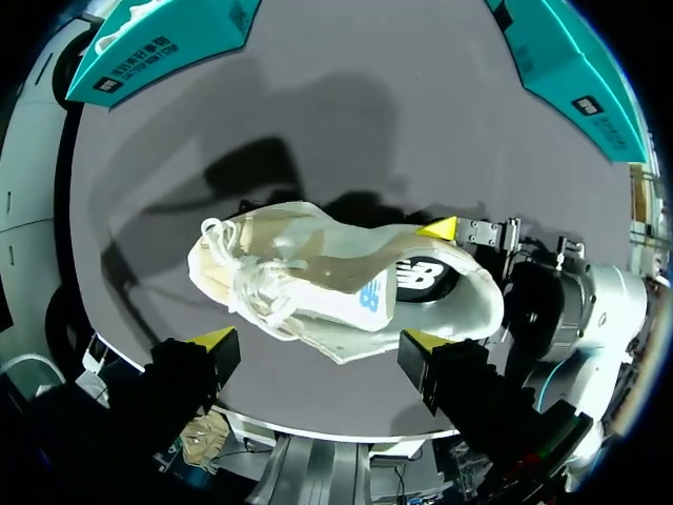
closer to viewer the point at (x=432, y=106) vs the sneaker seen at (x=338, y=279): the sneaker seen at (x=338, y=279)
measured depth of the point at (x=157, y=283): 27.6 cm
the point at (x=247, y=398) distance from lens: 30.9 cm
the point at (x=344, y=193) range from camera: 22.1 cm
camera-to-point at (x=444, y=103) distance: 18.5 cm
est. distance the point at (x=170, y=116) to the sneaker seen at (x=338, y=279): 33.0 cm
